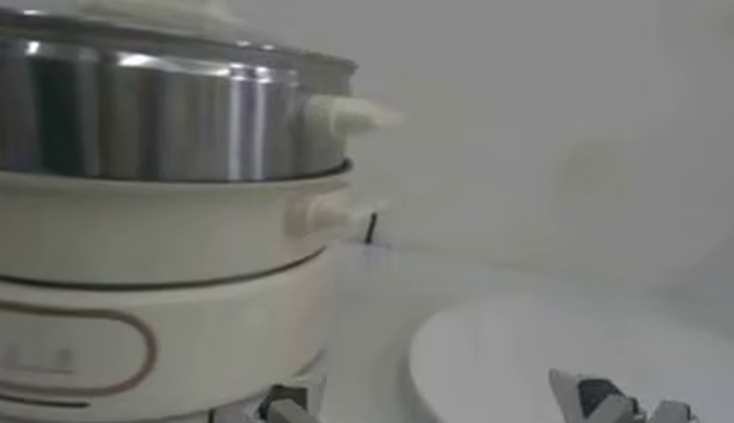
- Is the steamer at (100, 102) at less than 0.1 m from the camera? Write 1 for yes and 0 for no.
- 0
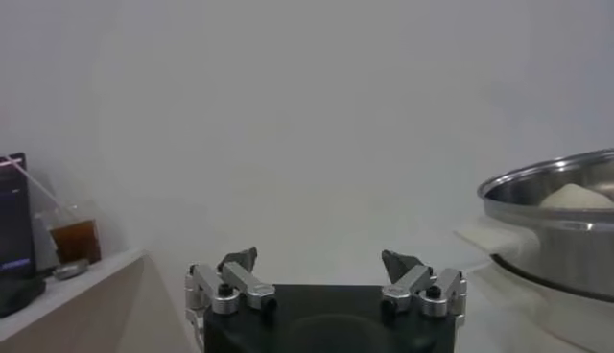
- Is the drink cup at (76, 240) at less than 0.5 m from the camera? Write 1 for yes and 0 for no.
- 0
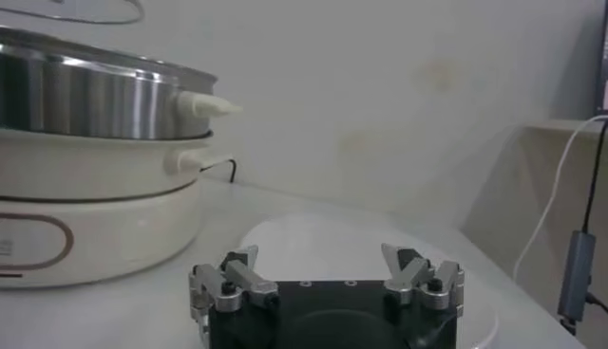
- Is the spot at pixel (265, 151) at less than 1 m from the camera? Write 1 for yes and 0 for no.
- 1
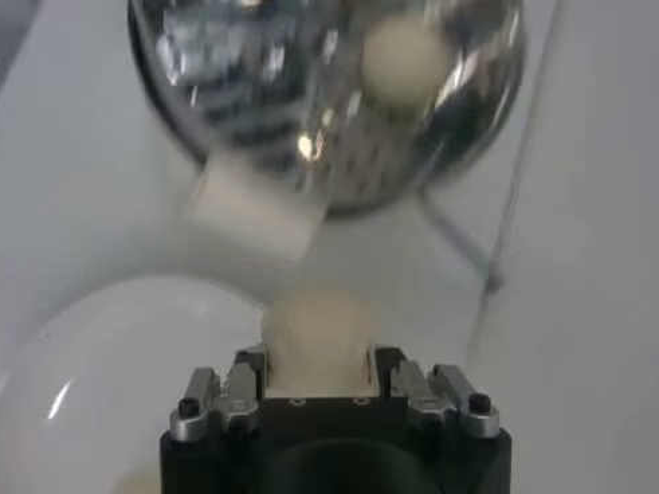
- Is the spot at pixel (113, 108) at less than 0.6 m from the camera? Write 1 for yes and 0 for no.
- 1
